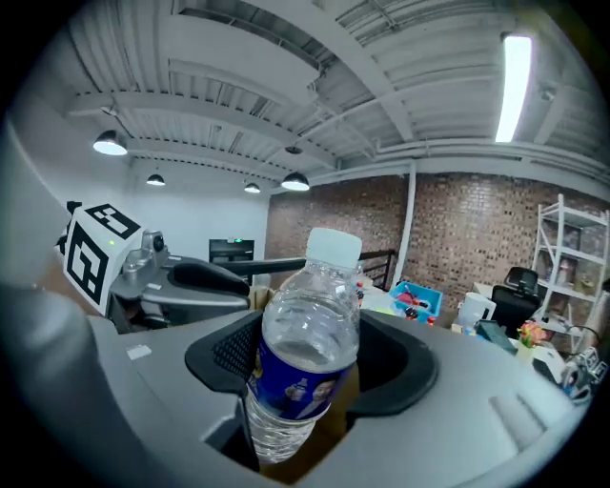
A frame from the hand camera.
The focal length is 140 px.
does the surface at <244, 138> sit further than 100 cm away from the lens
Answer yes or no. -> Yes.
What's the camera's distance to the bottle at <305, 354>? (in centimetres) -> 7.3 cm.
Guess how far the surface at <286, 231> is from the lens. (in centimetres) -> 504.2 cm.
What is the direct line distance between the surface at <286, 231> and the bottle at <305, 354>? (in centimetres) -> 503.5 cm.
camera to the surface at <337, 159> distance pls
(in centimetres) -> 327.4 cm.
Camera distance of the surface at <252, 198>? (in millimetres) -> 5547 mm.
